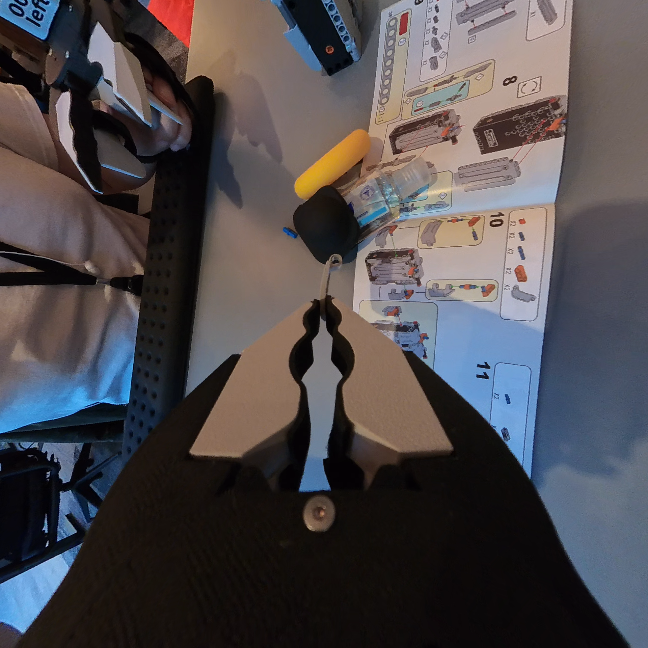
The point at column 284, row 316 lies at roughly 0.27 metres from the camera.
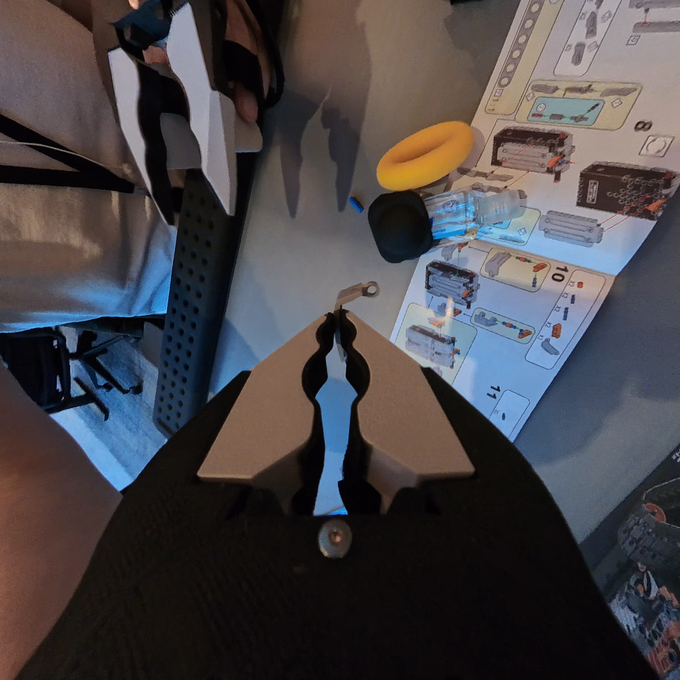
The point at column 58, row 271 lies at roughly 0.32 metres from the camera.
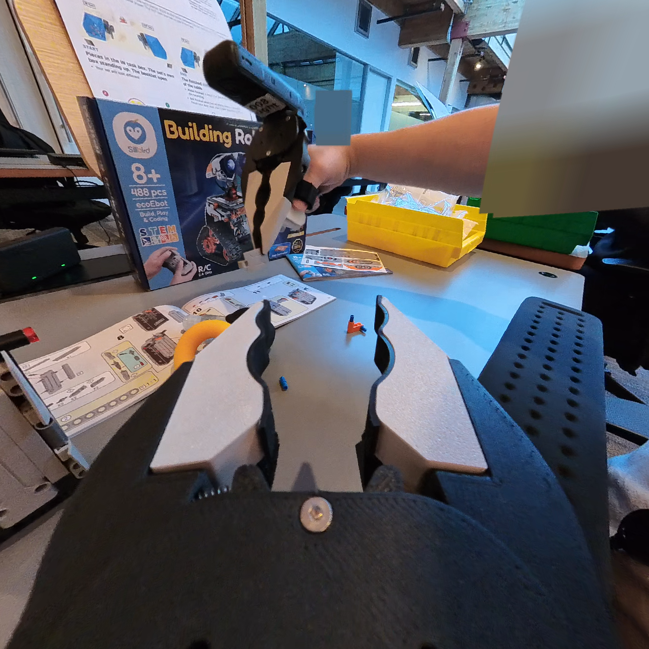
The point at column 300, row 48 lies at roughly 4.47 metres from the camera.
